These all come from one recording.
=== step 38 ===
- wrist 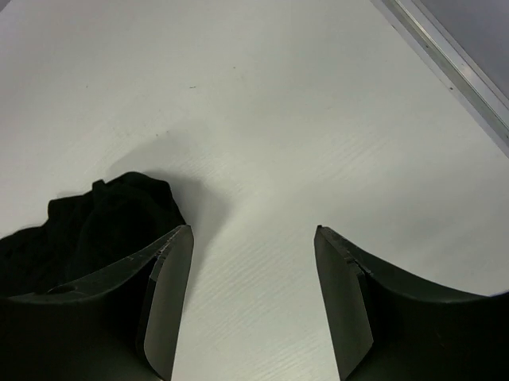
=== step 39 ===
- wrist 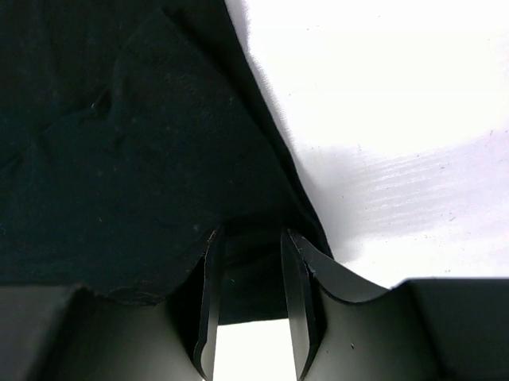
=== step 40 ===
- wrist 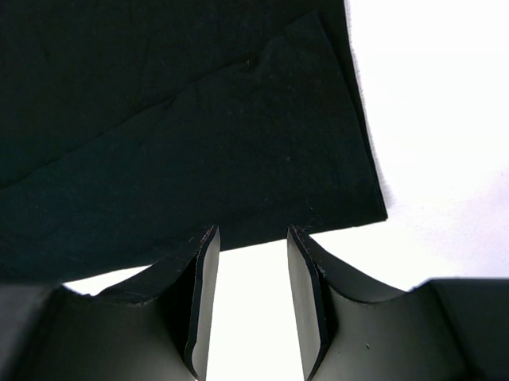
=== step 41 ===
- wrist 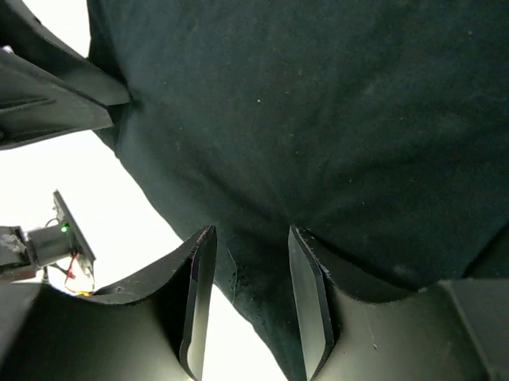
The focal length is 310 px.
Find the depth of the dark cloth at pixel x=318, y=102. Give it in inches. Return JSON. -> {"value_in": 5}
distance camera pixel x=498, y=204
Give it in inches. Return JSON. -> {"value_in": 3}
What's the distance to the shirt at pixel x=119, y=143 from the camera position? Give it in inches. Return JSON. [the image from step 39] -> {"value_in": 6}
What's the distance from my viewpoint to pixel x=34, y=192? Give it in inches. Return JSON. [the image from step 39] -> {"value_in": 7}
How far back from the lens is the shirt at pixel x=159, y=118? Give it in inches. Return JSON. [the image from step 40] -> {"value_in": 10}
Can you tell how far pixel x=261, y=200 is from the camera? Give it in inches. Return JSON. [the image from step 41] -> {"value_in": 6}
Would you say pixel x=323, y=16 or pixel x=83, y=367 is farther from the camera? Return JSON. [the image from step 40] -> {"value": "pixel x=323, y=16"}
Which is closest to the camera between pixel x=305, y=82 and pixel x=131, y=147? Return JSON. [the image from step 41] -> {"value": "pixel x=305, y=82"}
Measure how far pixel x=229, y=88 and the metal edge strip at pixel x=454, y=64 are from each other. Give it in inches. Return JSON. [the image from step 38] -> {"value_in": 8}
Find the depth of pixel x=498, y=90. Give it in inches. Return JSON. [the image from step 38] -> {"value_in": 10}
